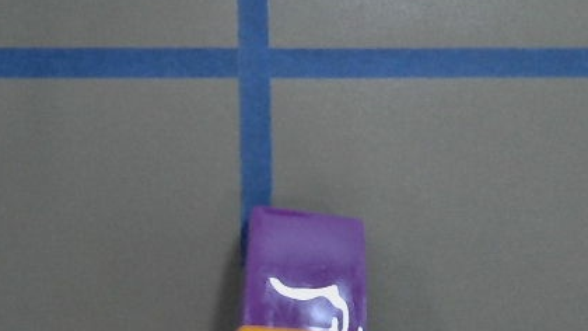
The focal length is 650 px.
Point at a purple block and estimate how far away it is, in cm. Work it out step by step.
Location: (304, 255)
Opposite edges: (247, 266), (364, 276)
Span in pixels = √((364 - 247)² + (276 - 266)²) = 117 px
Actual span ≈ 3.0 cm
Depth = focal length · actual span / span in pixels = 650 · 3.0 / 117 = 16.7 cm
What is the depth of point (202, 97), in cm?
20.2
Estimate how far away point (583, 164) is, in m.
0.202
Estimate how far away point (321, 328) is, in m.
0.156
